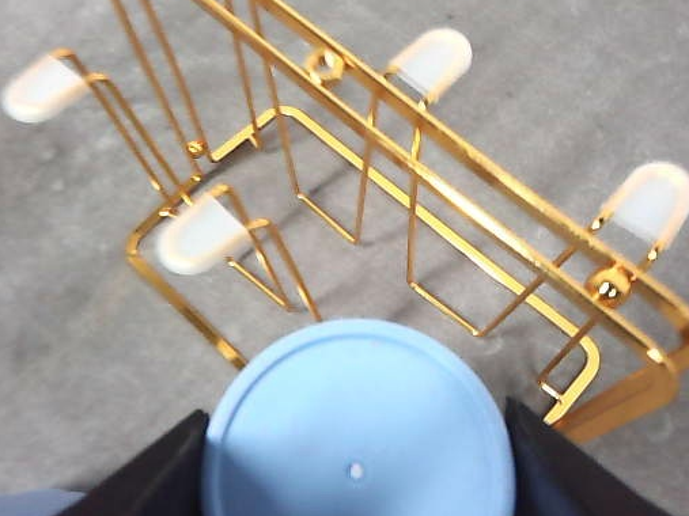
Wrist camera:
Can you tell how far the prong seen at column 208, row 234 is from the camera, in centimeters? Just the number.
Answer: 17.8
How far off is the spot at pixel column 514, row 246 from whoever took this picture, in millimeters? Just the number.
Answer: 135
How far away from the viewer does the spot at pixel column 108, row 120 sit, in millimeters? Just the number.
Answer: 374
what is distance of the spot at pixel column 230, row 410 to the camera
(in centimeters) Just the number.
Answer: 11.0
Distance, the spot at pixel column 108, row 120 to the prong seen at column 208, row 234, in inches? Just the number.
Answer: 9.2
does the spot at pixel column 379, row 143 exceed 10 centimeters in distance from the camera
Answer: Yes
